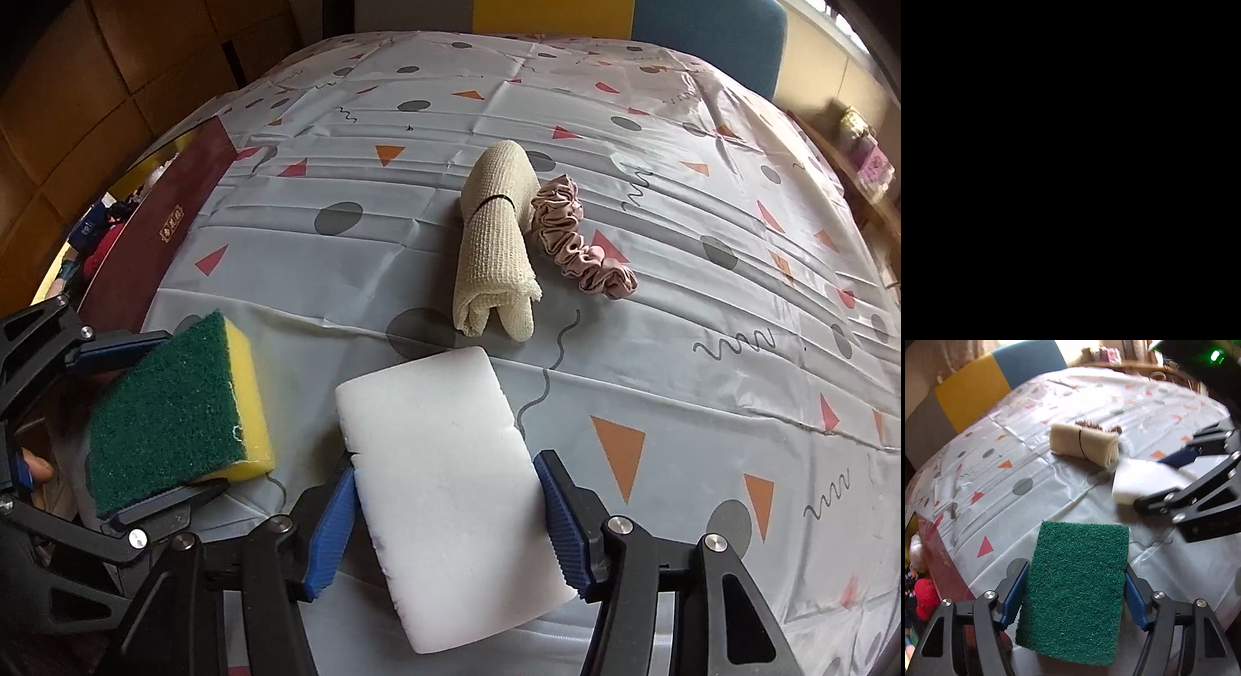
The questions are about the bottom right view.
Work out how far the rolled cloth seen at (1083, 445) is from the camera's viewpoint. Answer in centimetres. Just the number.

18.2

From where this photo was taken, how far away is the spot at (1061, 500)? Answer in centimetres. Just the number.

18.0

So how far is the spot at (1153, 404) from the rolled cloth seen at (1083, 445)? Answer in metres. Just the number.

0.275

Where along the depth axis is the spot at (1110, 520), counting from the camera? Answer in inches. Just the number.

6.1

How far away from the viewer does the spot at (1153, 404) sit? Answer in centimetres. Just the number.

28.9

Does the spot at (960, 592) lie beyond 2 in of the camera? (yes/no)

yes

